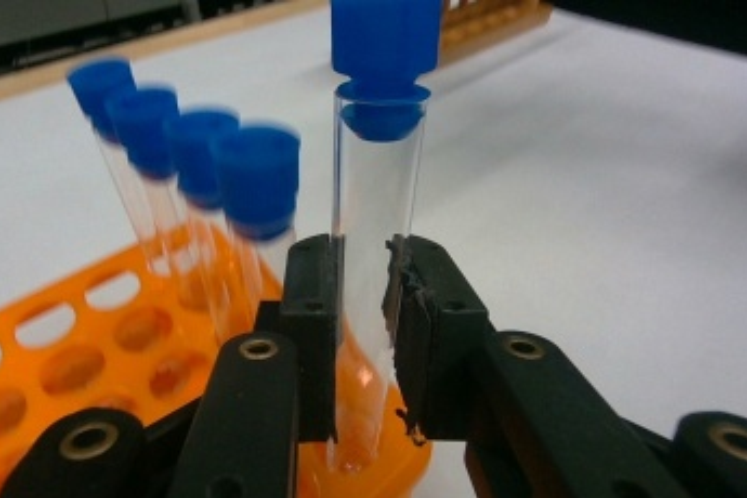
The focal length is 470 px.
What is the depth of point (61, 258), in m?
0.239
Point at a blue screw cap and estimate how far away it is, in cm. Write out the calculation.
Pixel: (204, 124)
Edges: (203, 109), (203, 206)
Size in pixels = 206 - 109 = 97 px
Physical size ≈ 2.1 cm
Distance from the camera = focal length × physical size / size in pixels = 470 × 2.1 / 97 = 10.2 cm
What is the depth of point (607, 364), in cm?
19.5
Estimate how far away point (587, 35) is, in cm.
45.4
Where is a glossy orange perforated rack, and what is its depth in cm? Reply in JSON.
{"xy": [100, 343], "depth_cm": 14.3}
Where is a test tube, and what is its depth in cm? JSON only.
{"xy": [100, 79], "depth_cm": 12.0}
